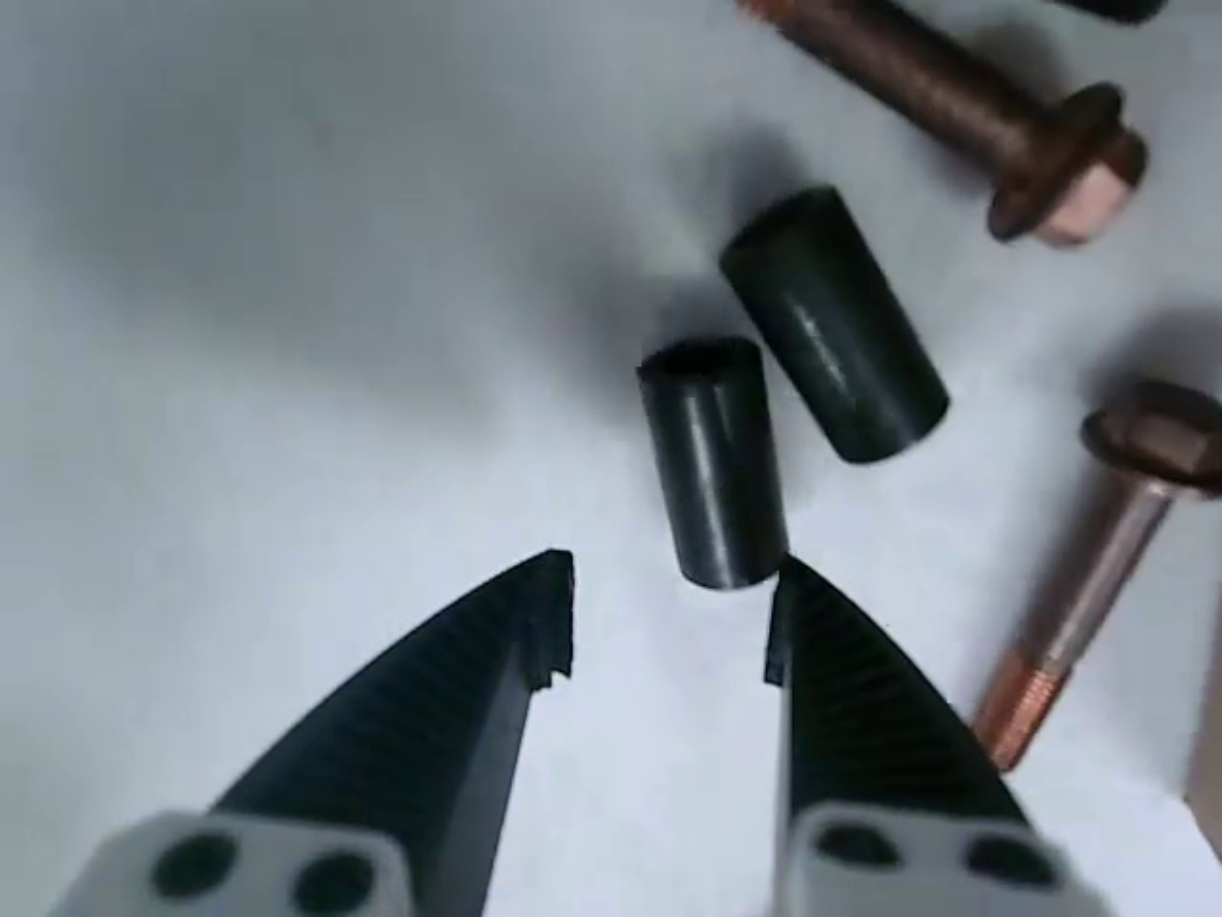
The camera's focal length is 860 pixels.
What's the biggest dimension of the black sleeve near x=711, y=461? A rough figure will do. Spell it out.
thirty-eight millimetres

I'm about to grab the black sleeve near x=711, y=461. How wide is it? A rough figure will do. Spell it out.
eighteen millimetres

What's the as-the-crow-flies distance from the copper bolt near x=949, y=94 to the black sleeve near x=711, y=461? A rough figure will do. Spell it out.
fifty-four millimetres

